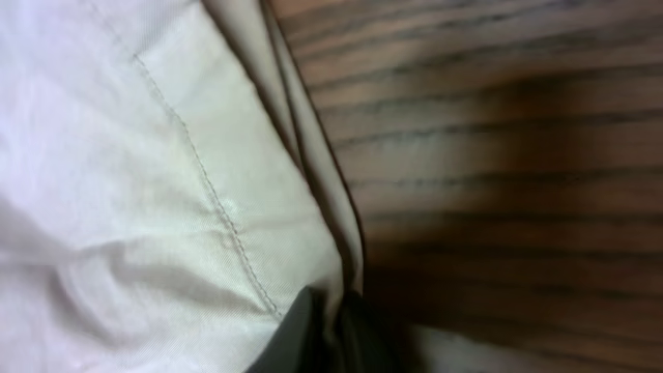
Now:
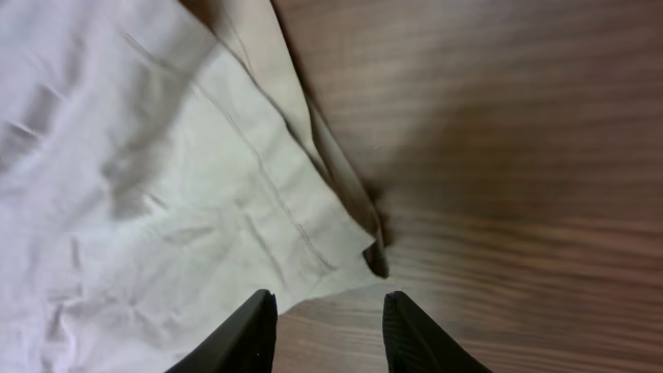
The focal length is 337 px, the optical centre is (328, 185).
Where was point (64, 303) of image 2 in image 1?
out of view
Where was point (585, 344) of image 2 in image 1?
out of view
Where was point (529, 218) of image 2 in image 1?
out of view
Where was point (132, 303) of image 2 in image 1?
out of view
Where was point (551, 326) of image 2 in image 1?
out of view
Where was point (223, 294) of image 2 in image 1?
out of view
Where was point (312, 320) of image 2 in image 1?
out of view
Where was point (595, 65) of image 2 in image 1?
out of view
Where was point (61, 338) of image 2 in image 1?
out of view
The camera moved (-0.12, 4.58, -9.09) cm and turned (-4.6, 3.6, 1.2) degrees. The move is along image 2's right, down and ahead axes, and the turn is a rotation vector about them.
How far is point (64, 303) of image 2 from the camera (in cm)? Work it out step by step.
Match in image 1: out of view, so can't triangulate
Depth: about 32.3 cm
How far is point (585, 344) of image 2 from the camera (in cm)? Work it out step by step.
Match in image 1: out of view, so can't triangulate
Depth: about 18.3 cm
